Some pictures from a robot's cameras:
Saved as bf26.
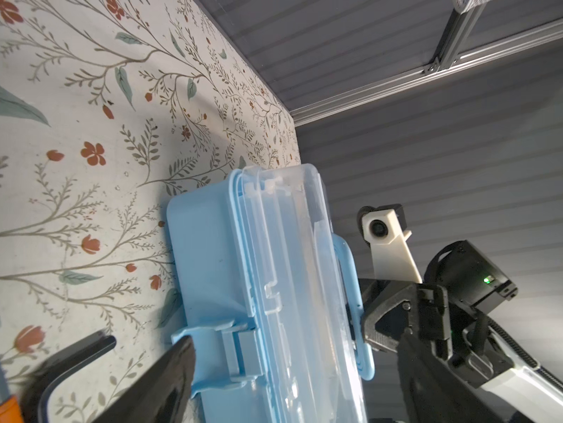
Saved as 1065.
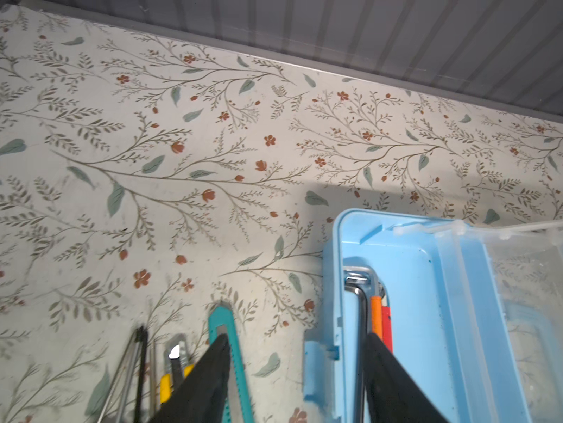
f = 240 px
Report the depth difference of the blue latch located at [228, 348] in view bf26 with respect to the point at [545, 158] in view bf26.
roughly -407 mm
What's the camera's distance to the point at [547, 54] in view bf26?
roughly 578 mm
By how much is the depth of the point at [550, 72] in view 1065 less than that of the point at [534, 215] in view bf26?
209 mm
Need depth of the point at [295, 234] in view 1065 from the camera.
roughly 282 mm
